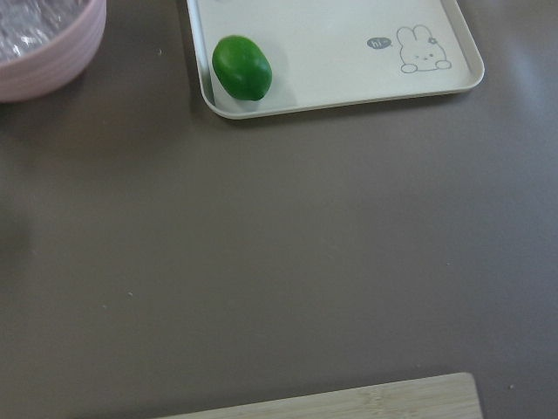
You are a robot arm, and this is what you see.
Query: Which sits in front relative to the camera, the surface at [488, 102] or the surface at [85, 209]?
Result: The surface at [85, 209]
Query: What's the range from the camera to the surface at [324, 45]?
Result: 442 mm
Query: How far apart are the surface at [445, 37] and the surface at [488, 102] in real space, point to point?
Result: 92 mm
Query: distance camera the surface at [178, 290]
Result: 345 mm
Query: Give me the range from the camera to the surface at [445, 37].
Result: 462 mm
